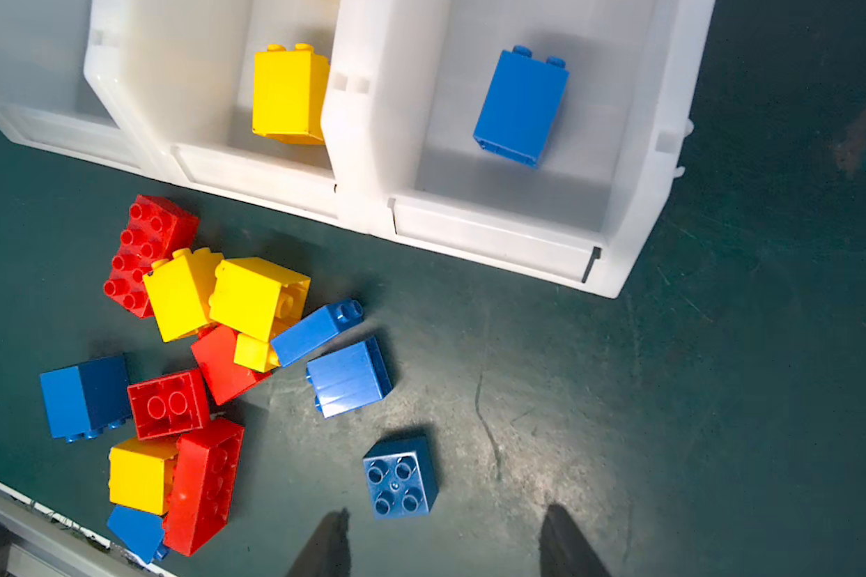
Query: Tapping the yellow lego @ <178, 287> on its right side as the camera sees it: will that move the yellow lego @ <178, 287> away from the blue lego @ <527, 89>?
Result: yes
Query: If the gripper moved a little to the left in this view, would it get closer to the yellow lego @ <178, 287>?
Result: yes
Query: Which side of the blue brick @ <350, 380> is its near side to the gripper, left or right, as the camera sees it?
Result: right
